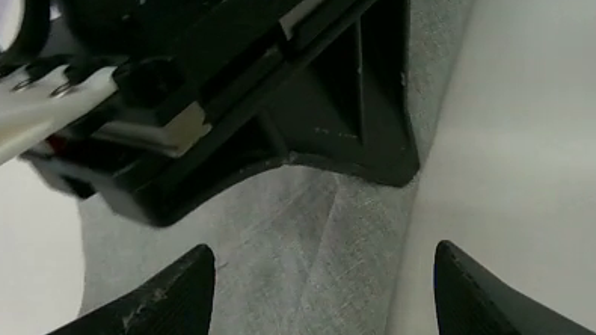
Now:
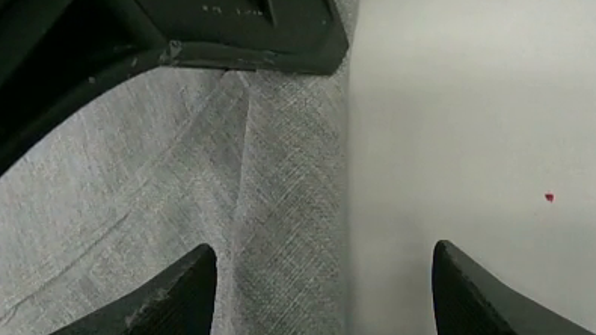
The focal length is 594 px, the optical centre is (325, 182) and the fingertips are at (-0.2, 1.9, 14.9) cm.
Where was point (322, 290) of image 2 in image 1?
out of view
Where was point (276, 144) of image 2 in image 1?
[349, 231]
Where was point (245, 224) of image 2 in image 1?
[313, 287]
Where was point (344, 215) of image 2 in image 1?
[391, 295]
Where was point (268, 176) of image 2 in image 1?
[338, 254]
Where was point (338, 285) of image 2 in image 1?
out of view
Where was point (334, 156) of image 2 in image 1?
[391, 249]
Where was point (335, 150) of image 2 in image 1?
[393, 244]
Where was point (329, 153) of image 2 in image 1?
[387, 246]
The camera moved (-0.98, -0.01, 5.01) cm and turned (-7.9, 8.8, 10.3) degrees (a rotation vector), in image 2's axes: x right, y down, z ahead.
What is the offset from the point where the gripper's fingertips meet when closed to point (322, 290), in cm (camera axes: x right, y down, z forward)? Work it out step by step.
In image 1: out of view, so can't triangulate
Depth by eye ≈ 15.4 cm
Right of the camera = (x - centre x) · depth / focal length = (322 - 325) · 15.4 / 594 = -0.1 cm
Down from the camera = (y - centre y) · depth / focal length = (290 - 182) · 15.4 / 594 = 2.8 cm
From the fingertips = (right, down, depth) - fingertips = (-0.1, 2.8, 15.4) - (-0.2, 1.9, 14.9) = (0.1, 0.9, 0.5) cm
If I closed now, would that point be between the fingertips? yes
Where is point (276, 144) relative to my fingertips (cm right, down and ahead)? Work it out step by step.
In image 1: (349, 231)
Lens distortion: small, but the point shifts too little to triangulate reliably
Depth by eye ≈ 15.9 cm
Right of the camera = (x - centre x) · depth / focal length = (276 - 325) · 15.9 / 594 = -1.3 cm
Down from the camera = (y - centre y) · depth / focal length = (144 - 182) · 15.9 / 594 = -1.0 cm
From the fingertips = (right, down, depth) - fingertips = (-1.3, -1.0, 15.9) - (-0.2, 1.9, 14.9) = (-1.1, -2.9, 1.0) cm
If I closed now, would that point be between the fingertips? no
